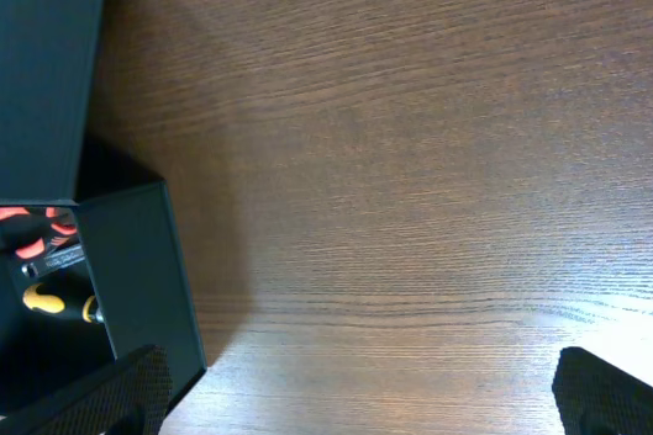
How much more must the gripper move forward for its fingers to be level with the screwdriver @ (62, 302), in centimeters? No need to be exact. 21 cm
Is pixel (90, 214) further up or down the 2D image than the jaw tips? up
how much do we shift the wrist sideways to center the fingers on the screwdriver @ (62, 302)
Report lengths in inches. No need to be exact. left 10 in
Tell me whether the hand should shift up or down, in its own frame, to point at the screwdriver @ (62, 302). down
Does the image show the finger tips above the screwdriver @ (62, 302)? no
